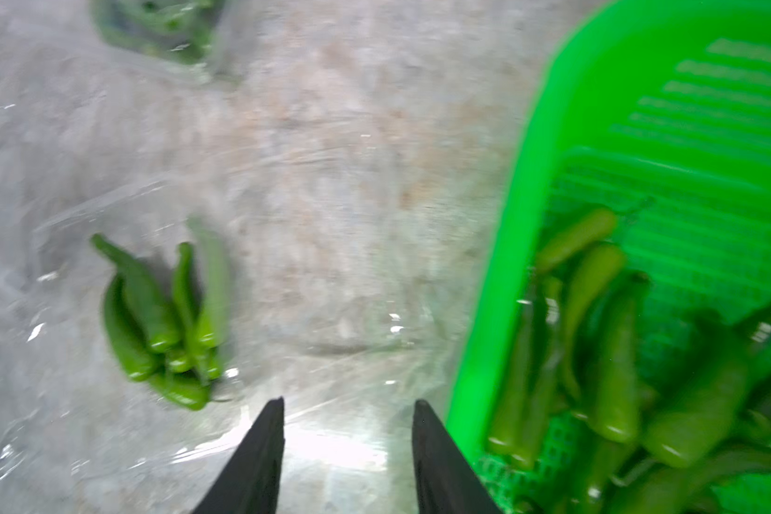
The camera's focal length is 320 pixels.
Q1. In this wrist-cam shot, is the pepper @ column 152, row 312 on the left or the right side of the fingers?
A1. left

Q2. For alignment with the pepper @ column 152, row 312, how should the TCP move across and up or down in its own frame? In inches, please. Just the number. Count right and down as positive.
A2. (-6.1, 2.6)

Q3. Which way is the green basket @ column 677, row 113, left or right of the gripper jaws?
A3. right

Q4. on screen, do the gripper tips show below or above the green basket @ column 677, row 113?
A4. below

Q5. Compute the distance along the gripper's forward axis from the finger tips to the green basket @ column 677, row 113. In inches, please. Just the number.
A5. 5.0

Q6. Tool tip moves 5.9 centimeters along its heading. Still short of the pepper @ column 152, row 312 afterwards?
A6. yes

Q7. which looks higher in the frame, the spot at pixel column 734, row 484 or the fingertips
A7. the fingertips

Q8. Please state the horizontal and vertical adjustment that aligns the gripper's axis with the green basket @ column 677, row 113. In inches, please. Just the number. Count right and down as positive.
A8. (7.1, -2.6)

